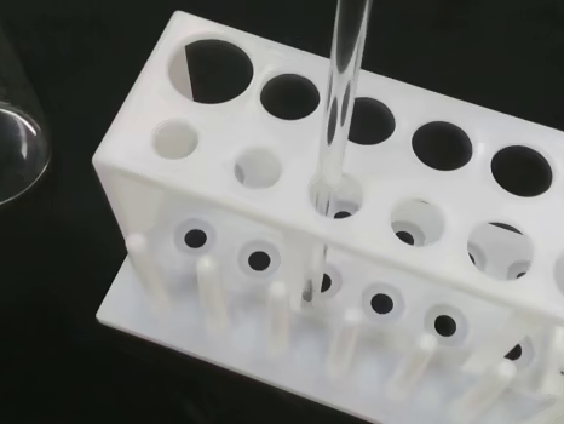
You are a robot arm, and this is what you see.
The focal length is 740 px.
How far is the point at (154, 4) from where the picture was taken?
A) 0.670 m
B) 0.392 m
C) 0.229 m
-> B
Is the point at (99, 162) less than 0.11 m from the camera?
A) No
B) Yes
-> A
